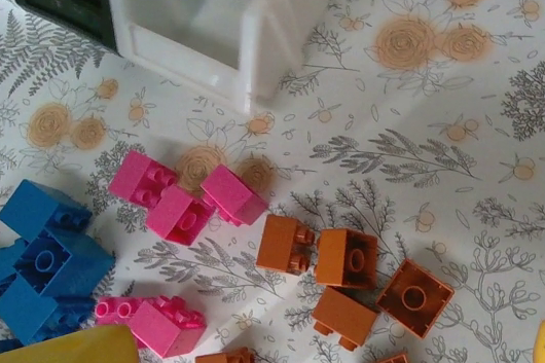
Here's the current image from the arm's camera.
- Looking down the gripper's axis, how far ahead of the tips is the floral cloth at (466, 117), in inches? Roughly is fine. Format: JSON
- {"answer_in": 7}
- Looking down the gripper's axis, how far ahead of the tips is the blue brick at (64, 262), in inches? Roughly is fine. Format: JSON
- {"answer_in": 5}
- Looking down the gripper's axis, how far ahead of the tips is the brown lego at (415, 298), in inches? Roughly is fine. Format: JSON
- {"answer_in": 4}
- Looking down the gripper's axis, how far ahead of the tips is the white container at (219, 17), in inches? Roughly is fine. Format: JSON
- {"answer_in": 11}
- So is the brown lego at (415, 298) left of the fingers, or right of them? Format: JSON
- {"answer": "right"}
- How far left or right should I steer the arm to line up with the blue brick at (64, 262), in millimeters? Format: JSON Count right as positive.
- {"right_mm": -162}
